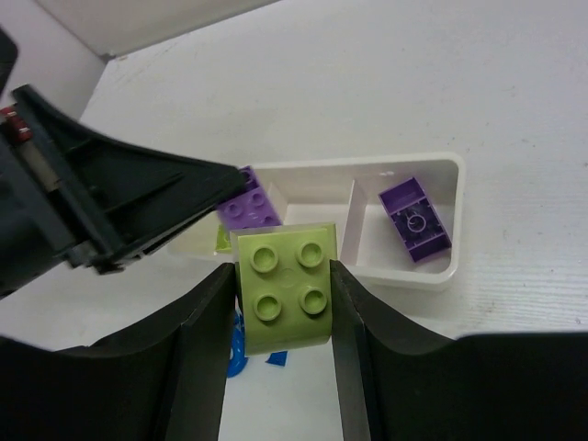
camera range to pixel column 475, row 268: 11.0 inches.
line length pixel column 87, row 28 to pixel column 209, row 384: 35.4 inches.
pixel column 260, row 323 vs pixel column 341, row 27 nearer camera: Pixel column 260, row 323.
real distance pixel column 475, row 268 to pixel column 341, row 27: 14.0 inches.
estimated depth of pixel column 87, row 28: 29.6 inches.
which farther pixel column 209, row 384 vs pixel column 427, row 191: Pixel column 427, row 191.
pixel column 322, row 124 camera range: 16.3 inches.
